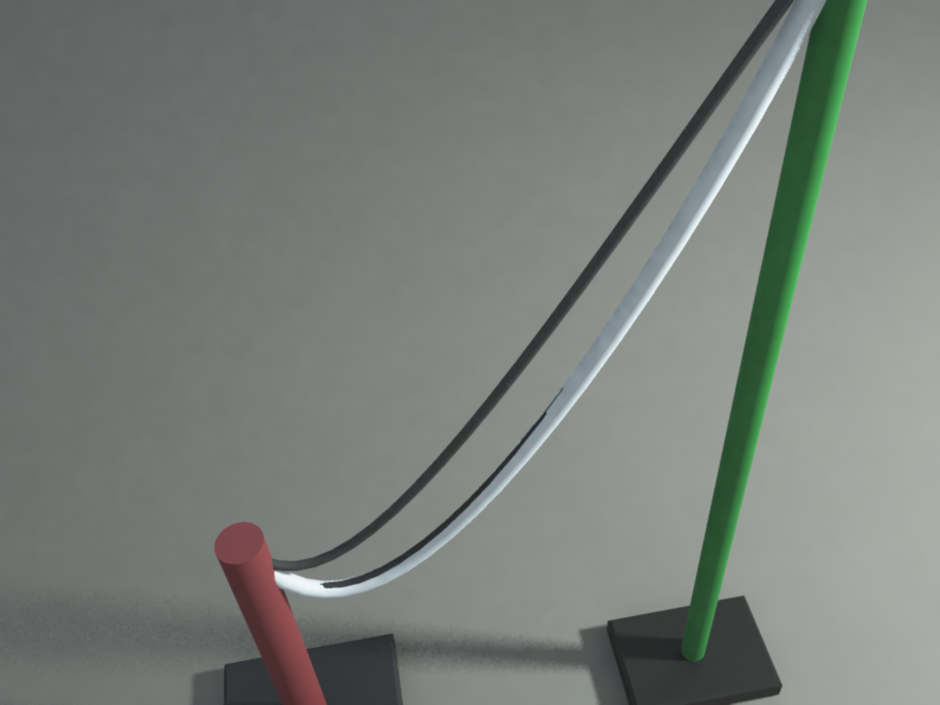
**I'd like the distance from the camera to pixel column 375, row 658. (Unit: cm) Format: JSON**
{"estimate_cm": 53.3}

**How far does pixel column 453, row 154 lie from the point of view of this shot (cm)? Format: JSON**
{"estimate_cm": 90.7}

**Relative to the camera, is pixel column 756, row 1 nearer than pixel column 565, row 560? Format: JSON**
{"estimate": false}

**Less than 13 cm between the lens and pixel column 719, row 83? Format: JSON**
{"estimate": false}

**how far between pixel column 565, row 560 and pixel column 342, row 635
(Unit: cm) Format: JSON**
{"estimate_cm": 14.2}

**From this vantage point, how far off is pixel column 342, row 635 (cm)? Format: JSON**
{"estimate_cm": 56.0}

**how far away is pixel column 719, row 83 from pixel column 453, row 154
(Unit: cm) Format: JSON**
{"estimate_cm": 65.0}

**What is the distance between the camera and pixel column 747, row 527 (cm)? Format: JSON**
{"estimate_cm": 59.7}

